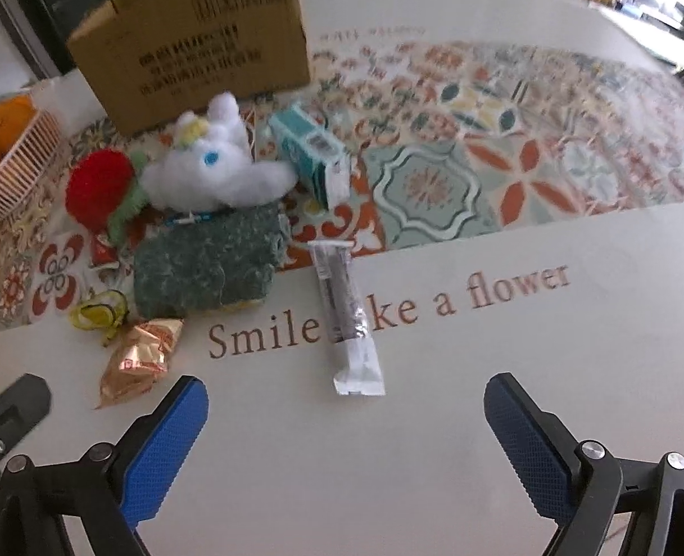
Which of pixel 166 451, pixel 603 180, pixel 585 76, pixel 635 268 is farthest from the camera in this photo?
pixel 585 76

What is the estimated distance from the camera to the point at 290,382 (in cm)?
21.8

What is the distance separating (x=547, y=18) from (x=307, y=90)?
0.508m

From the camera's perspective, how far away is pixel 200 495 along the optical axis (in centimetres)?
18.9

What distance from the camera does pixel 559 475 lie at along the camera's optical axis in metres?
0.060

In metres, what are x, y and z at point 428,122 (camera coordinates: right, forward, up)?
(0.083, 0.301, 0.149)

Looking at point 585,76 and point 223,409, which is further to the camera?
point 585,76

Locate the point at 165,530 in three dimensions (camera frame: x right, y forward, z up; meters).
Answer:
(-0.128, 0.176, -0.183)

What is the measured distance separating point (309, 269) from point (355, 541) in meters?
0.191

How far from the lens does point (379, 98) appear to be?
1.048ft

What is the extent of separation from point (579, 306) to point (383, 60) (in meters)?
0.334

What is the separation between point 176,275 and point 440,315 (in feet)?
0.614

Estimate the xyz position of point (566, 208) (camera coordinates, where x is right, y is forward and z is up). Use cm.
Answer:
(19.8, 25.5, 6.1)

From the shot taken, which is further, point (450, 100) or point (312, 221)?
point (450, 100)

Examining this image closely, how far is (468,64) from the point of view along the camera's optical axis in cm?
34.2

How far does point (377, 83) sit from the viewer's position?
330 millimetres

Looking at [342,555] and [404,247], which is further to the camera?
[404,247]

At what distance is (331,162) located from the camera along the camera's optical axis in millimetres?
220

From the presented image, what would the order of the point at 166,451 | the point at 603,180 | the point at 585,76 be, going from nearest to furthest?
the point at 166,451, the point at 603,180, the point at 585,76

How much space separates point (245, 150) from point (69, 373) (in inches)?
9.67

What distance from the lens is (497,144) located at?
0.287 metres

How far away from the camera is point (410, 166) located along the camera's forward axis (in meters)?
0.280

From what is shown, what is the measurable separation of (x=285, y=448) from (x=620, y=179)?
0.397m
